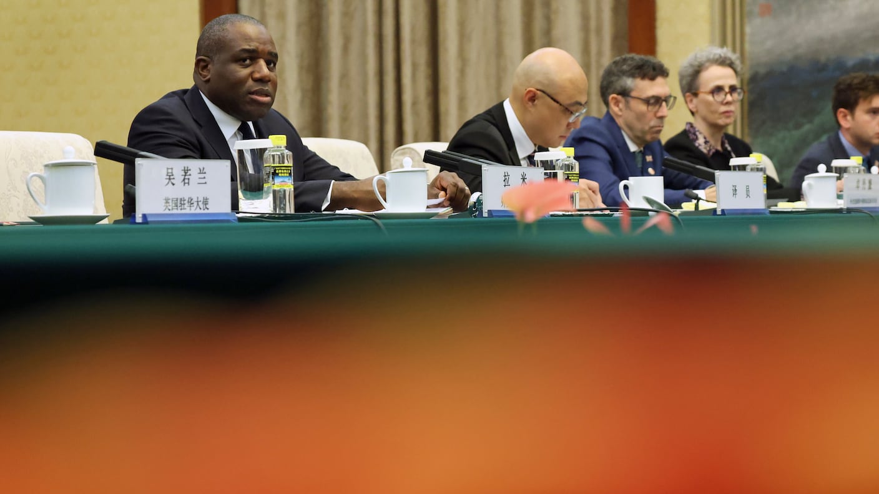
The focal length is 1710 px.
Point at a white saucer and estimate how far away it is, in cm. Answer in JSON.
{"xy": [68, 219], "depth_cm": 313.6}
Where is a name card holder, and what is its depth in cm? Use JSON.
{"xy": [183, 191], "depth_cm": 323.1}
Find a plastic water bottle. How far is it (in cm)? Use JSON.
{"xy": [279, 174], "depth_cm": 370.0}
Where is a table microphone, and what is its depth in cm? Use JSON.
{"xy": [121, 153], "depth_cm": 352.5}
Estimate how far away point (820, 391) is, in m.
2.390
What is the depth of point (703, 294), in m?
2.352
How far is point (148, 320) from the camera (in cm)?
228.5
